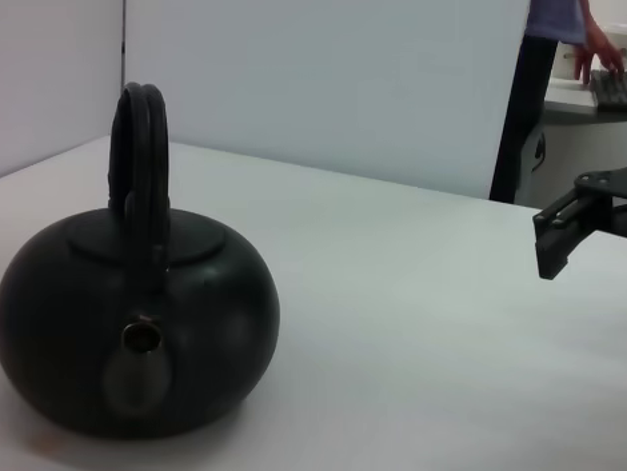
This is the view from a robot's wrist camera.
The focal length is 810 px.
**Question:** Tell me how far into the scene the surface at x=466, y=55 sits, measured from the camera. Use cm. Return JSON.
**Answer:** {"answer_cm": 76.8}

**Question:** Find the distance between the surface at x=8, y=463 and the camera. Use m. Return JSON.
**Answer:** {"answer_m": 0.357}

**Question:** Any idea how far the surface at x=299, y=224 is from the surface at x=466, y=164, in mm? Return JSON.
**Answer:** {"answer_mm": 216}

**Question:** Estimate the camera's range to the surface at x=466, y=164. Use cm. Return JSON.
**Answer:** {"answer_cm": 80.0}

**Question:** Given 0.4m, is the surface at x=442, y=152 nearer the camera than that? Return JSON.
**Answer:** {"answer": false}

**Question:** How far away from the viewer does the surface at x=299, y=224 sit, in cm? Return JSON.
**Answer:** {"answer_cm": 67.1}

